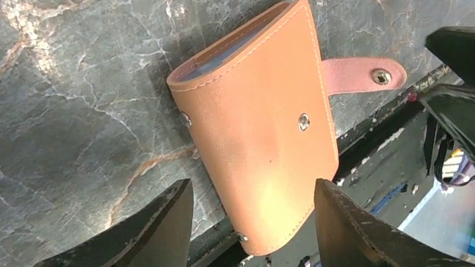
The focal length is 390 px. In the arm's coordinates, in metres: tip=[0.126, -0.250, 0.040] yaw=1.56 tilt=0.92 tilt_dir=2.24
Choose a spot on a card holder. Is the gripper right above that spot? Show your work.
Card holder: at (253, 87)
Going straight down, the gripper lands at: (219, 173)
Error right in the picture ≈ 0.013 m
Error up in the picture ≈ 0.036 m
Picture right, in the arm's axes = (cos(yaw), sin(yaw)) = (cos(1.56), sin(1.56)) = (0.011, 1.000)
Picture up, in the arm's axes = (-sin(yaw), cos(yaw)) = (-1.000, 0.011)
Move = error right * picture right + error up * picture up = 0.013 * (0.011, 1.000) + 0.036 * (-1.000, 0.011) = (-0.036, 0.013) m
Target = tip + move = (0.126, -0.250) + (-0.036, 0.013) = (0.090, -0.237) m
Distance to move = sqrt((-0.036)^2 + 0.013^2) = 0.038 m
Lined up (within 0.02 m)? 0.038 >= 0.02, so no
